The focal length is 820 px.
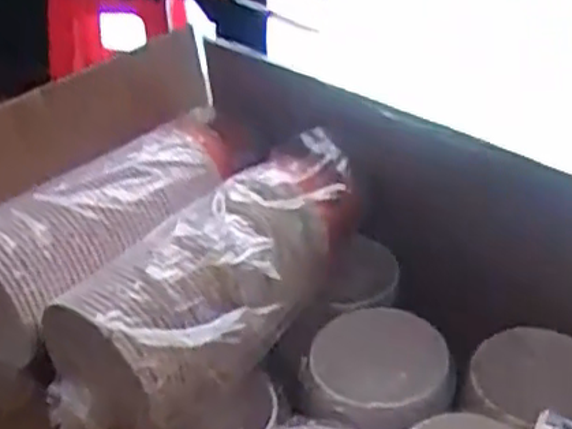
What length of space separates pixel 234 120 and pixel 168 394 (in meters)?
0.44

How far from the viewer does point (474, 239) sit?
3.560 feet

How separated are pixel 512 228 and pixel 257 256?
365 millimetres

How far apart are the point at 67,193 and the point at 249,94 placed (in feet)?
0.95

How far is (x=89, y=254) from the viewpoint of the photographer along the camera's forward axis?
89.2 cm

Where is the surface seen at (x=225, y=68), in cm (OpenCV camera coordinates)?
(-7.9, -19.1, 107.3)

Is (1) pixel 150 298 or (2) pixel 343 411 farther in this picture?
(2) pixel 343 411

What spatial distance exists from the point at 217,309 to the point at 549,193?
1.387 ft

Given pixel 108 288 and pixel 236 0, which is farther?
pixel 236 0

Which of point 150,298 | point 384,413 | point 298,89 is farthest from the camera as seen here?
point 298,89

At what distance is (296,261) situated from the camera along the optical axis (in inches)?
36.67

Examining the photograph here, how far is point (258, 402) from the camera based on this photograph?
916mm

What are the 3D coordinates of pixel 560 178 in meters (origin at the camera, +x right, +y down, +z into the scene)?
(0.314, -0.041, 0.936)

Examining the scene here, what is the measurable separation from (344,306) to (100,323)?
0.34 meters

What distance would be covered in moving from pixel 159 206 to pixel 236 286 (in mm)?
144

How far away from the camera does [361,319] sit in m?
1.01

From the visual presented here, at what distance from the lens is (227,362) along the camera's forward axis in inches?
32.71

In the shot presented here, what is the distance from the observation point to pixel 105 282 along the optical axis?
0.81 metres

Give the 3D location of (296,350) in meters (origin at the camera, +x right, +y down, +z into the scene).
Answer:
(0.013, 0.158, 0.949)

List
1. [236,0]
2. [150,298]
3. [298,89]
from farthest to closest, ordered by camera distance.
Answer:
1. [236,0]
2. [298,89]
3. [150,298]

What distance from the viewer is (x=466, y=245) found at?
1.10 meters

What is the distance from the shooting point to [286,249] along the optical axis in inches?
35.81
